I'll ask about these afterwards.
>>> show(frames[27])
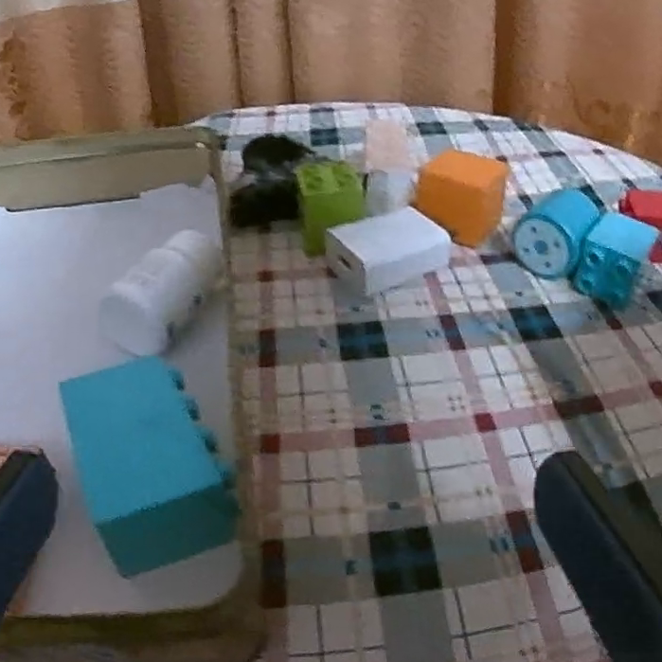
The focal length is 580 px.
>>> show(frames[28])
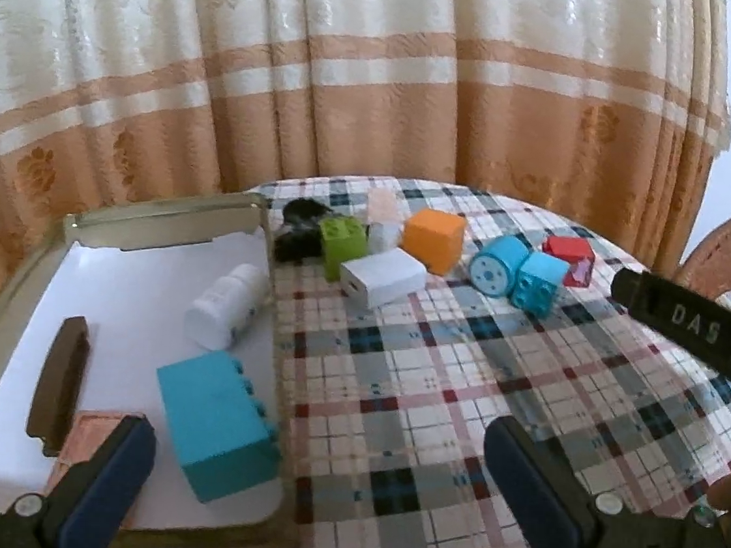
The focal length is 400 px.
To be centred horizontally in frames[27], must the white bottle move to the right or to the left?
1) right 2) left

1)

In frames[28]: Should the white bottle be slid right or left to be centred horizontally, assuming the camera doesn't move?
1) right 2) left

1)

